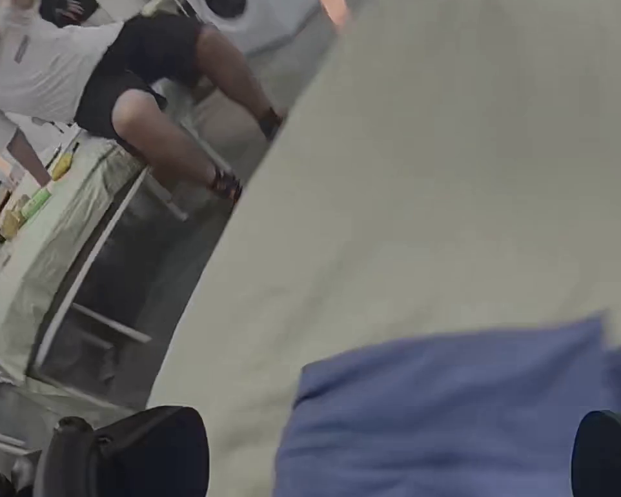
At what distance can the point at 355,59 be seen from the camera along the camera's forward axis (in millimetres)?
564

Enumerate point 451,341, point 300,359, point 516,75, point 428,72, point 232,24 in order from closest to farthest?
point 451,341 < point 300,359 < point 516,75 < point 428,72 < point 232,24

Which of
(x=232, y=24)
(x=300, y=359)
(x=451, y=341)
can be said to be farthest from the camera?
(x=232, y=24)

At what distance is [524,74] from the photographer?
339mm

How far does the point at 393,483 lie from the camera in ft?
0.57

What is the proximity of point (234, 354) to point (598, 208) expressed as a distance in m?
0.34

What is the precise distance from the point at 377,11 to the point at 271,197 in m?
0.51

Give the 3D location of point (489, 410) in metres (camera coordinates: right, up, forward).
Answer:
(0.091, -0.088, 0.166)

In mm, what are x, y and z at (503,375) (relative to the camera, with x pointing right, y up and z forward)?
(99, -69, 167)

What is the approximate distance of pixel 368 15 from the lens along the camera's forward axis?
2.166 feet

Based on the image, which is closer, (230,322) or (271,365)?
(271,365)

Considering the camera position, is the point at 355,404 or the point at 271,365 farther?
the point at 271,365

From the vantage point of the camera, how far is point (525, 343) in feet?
0.57

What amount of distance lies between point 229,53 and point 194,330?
1.04 metres

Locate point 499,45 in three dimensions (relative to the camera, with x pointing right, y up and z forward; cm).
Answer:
(23.8, 27.5, 39.3)

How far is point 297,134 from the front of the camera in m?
0.51

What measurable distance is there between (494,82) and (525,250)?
0.769 ft

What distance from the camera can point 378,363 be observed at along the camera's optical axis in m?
0.21

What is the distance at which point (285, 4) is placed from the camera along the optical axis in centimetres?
206.6

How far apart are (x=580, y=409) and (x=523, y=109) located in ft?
0.98

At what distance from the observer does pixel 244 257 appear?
412mm

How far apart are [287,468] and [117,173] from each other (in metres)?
0.97

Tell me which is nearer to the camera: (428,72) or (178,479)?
(178,479)
